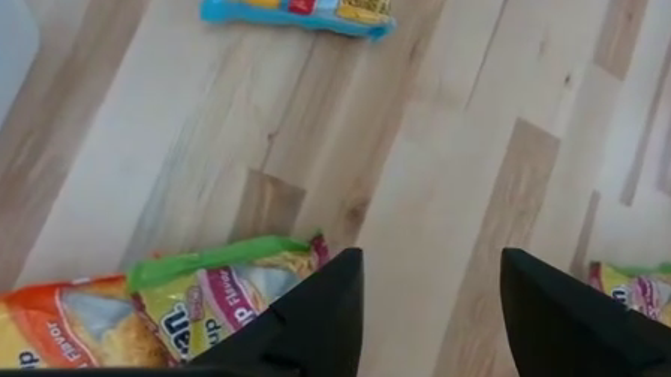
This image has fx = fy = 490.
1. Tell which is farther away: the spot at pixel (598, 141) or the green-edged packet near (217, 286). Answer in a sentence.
It's the spot at pixel (598, 141).
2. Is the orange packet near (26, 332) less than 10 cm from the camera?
No.
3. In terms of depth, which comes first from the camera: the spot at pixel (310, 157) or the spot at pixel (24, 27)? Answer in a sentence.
It looks like the spot at pixel (24, 27) is nearer.
